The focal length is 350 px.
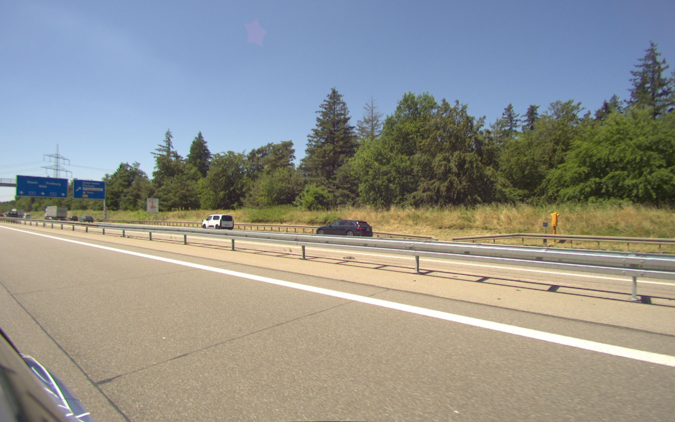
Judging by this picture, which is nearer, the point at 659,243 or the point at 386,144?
the point at 659,243

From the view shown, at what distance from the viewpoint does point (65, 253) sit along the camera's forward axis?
44.2ft

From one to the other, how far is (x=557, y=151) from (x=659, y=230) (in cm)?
1880

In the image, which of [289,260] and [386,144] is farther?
[386,144]

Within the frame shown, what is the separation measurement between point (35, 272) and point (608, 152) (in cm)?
3944

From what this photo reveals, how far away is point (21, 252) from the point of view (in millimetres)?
13960

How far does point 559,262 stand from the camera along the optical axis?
6.21m

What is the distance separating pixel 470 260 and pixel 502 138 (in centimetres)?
5196

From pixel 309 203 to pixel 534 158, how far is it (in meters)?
29.1

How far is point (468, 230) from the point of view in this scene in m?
27.9

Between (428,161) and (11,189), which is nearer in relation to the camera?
(428,161)

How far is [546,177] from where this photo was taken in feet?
127

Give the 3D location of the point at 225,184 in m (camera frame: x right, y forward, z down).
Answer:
(-23.74, 78.14, -5.59)

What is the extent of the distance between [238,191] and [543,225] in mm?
65186

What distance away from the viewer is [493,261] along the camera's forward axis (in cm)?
689

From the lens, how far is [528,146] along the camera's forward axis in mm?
39515

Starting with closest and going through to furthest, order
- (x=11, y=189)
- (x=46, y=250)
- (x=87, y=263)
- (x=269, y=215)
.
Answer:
1. (x=87, y=263)
2. (x=46, y=250)
3. (x=269, y=215)
4. (x=11, y=189)

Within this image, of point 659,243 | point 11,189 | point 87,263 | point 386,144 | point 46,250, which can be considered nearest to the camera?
point 87,263

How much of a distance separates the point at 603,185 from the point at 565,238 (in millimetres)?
15183

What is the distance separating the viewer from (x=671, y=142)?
30.7 meters

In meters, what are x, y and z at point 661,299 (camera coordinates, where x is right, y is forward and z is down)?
(5.53, 5.89, 1.46)

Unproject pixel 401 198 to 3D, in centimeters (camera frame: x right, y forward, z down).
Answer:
(894, 4515, -144)

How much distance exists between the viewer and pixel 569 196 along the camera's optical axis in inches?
1280
